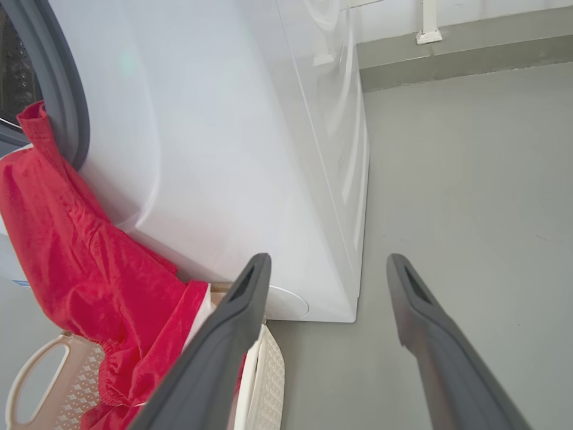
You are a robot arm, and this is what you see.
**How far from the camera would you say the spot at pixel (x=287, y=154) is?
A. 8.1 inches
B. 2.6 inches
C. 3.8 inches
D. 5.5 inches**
A. 8.1 inches

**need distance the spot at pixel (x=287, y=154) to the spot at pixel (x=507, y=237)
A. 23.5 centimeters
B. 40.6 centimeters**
B. 40.6 centimeters

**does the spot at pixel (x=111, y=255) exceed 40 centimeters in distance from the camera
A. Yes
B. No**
B. No

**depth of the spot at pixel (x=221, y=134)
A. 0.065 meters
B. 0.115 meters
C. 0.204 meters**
C. 0.204 meters

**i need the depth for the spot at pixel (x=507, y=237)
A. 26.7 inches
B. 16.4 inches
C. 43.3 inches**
B. 16.4 inches

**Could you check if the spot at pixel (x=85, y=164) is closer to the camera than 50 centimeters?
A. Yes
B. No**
A. Yes

